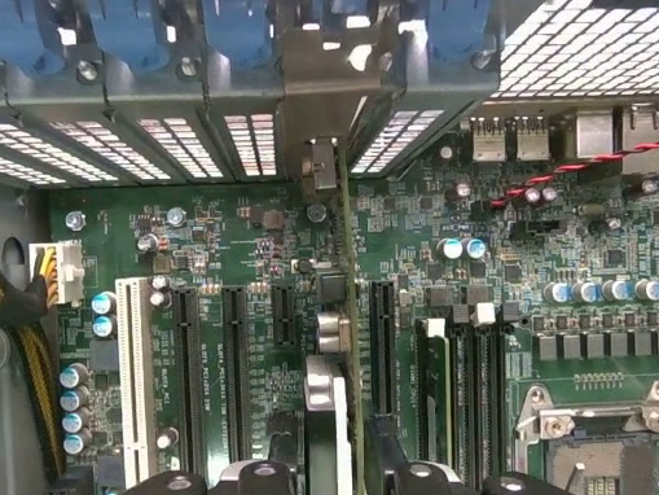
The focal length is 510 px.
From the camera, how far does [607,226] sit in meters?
0.222

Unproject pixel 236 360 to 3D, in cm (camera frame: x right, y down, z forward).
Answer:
(-3.9, 4.8, 21.1)

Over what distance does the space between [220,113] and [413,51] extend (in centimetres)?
4.4

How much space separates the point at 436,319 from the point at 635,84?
105mm

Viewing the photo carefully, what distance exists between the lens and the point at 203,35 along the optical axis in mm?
104

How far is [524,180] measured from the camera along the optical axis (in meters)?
0.221

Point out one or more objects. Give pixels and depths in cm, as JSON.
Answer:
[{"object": "gpu", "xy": [332, 481], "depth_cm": 13.9}, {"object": "motherboard", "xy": [225, 222], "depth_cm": 21.3}]

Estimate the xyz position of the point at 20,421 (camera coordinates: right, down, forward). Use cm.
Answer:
(-11.9, 6.7, 18.4)

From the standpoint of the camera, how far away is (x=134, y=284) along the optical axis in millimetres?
196

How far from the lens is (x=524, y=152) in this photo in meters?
0.209

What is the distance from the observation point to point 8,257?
0.186 metres

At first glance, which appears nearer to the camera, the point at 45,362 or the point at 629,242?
the point at 45,362

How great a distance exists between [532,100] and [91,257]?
0.598 ft

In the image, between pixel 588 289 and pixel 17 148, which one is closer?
pixel 17 148

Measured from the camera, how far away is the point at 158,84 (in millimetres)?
105

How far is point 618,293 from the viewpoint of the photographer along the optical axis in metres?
0.222

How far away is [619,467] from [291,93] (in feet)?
0.716
